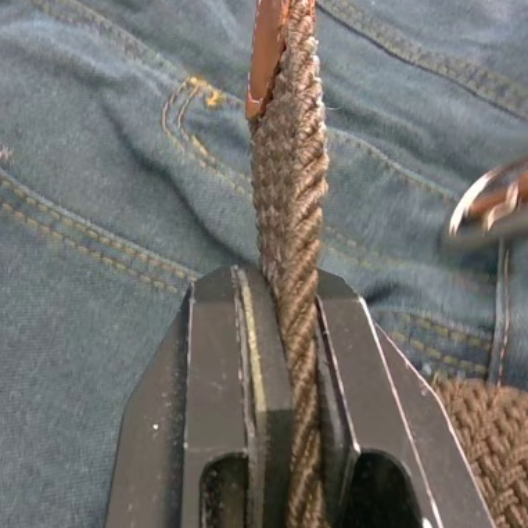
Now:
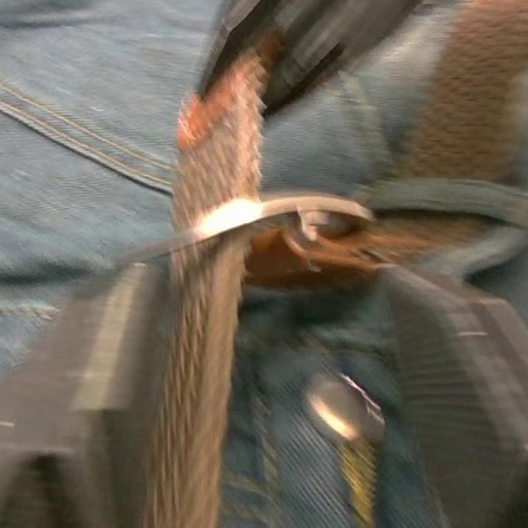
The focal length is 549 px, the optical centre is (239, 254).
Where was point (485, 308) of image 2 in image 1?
on the gripper
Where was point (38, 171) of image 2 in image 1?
[326, 36]
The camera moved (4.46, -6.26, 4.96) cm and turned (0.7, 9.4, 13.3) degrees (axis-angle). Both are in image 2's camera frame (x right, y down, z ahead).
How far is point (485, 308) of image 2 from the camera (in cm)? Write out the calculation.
Match in image 1: it moves with the camera, so can't triangulate
Depth by eye ≈ 7.4 cm
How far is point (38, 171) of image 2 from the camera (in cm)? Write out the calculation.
Match in image 1: (326, 36)
Lens distortion: small
With the camera's turn undone = (326, 36) rotated by (-0.7, -9.4, -13.3) degrees = (185, 41)
Disparity in x = 185 − 38 = 147 px
Pixels from centre = 185 − 239 = -54 px
Depth = (focal length × move right − pixels from centre × move ahead) ÷ disparity = (549 × 4.46 − (-54) × 4.96) ÷ 147 = (2448.54 − (-267.84)) ÷ 147 = 2716.38 ÷ 147 = 18.5 cm
